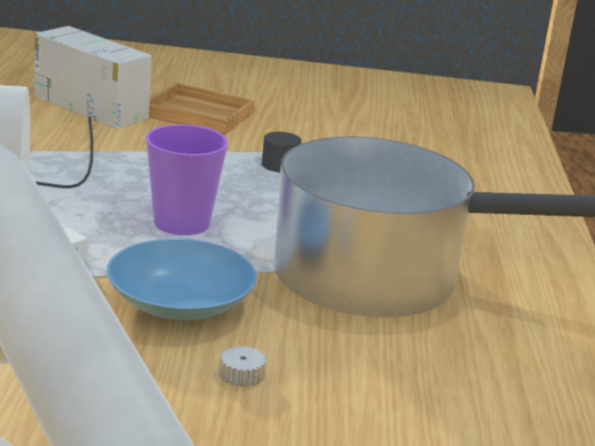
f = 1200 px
Prompt: Say which is more distant from the camera: pixel x=381, y=239 or the box located at x=92, y=76.
A. the box located at x=92, y=76 B. pixel x=381, y=239
Response: A

Prompt: Roughly how far is the cup located at x=184, y=176 from pixel x=447, y=275 in the actual scene?
A. 0.30 m B. 0.20 m
Response: A

Prompt: How much distance separates the camera from the cup located at x=184, y=176?
A. 0.62 m B. 0.43 m C. 1.28 m D. 0.89 m
Response: C

Prompt: Identify the one closer to the camera: the cylinder located at x=277, y=149 or pixel x=225, y=378.
A. the cylinder located at x=277, y=149 B. pixel x=225, y=378
Response: B

